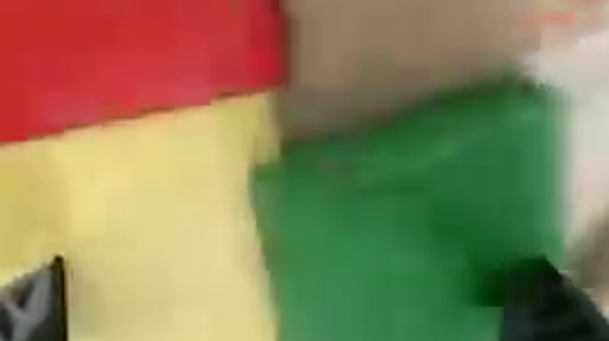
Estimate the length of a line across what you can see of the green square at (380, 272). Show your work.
True size ≈ 3.5 cm
Edge pixels: (275, 299), (561, 228)
Size in the image = sqrt((561 - 275)^2 + (299 - 228)^2) = 295 px
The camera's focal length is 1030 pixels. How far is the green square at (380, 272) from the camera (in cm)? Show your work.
Distance = focal length * true size / size in the image = 1030 * 3.5 / 295 = 12.2 cm
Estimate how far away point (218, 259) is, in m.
0.128
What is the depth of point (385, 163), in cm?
11.7
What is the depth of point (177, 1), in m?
0.110
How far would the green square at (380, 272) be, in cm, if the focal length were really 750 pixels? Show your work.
Distance = focal length * true size / size in the image = 750 * 3.5 / 295 = 8.9 cm
